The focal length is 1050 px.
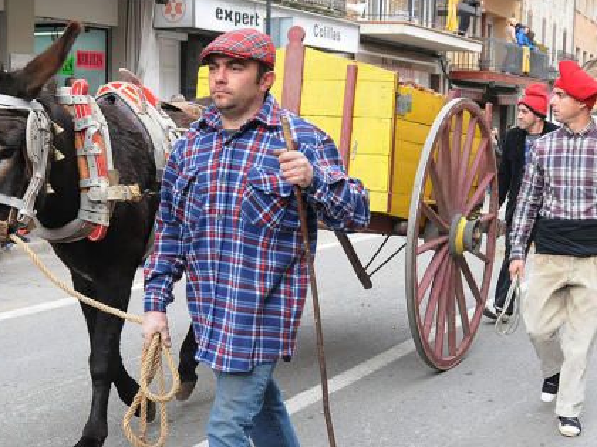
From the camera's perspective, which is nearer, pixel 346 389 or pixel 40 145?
pixel 40 145

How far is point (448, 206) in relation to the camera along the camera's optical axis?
6682 mm

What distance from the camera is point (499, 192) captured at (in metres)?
8.05

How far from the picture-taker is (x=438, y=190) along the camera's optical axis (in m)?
6.50

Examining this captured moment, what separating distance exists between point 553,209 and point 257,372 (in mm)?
2923

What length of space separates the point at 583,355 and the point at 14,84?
3.24 meters

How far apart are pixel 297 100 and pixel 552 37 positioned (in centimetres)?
4166

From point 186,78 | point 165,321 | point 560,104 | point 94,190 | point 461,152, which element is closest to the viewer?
point 165,321

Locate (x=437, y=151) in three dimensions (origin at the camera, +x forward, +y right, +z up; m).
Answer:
(6.41, 0.84, 0.44)

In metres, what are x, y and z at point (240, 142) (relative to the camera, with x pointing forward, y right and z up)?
(3.43, -0.19, 0.26)

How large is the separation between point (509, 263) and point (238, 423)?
119 inches

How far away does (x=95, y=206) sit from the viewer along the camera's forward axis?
4515 mm

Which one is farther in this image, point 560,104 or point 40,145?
point 560,104

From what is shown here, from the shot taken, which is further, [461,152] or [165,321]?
[461,152]

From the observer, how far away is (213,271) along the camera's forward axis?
11.4 ft

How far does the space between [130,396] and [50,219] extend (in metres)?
1.33

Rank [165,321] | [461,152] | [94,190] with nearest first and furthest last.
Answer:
[165,321], [94,190], [461,152]

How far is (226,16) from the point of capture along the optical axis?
1929cm

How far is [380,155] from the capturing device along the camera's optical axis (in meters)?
6.10

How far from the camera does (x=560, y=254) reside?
18.9 ft

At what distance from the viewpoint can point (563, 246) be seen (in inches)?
226

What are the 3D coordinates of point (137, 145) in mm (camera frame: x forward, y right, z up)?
(5068, -773, 372)

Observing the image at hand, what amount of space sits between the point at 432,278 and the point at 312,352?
980 mm
